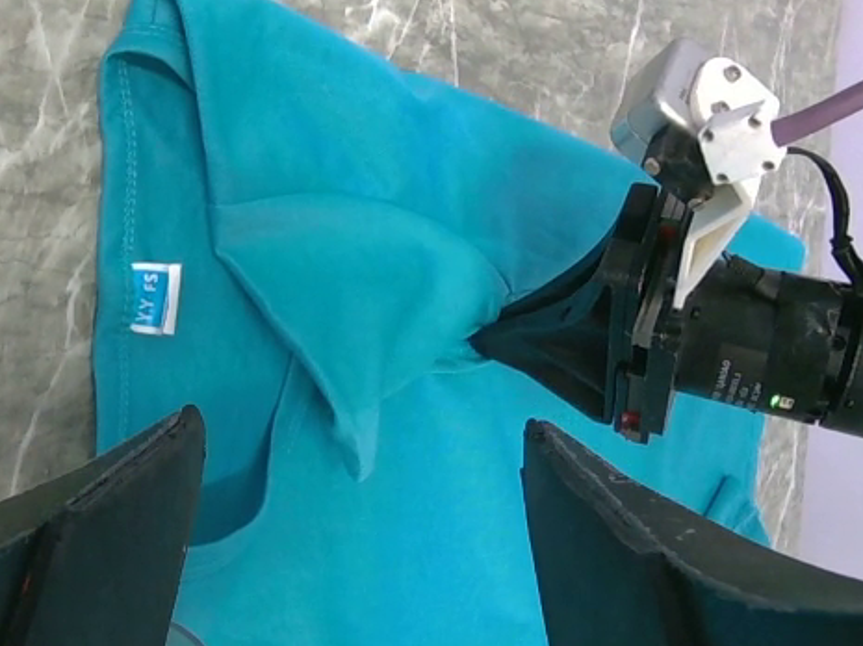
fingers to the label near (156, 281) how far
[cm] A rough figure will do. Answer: The label near (156, 281) is 15 cm away.
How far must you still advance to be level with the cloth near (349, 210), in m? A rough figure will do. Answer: It's 0.16 m.
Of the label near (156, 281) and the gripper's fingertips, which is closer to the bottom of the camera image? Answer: The gripper's fingertips are closer to the bottom edge than the label near (156, 281).
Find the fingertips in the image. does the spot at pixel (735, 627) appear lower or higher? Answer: In the image, the spot at pixel (735, 627) appears lower than the fingertips.
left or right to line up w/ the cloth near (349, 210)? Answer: Left, as far as I can tell.
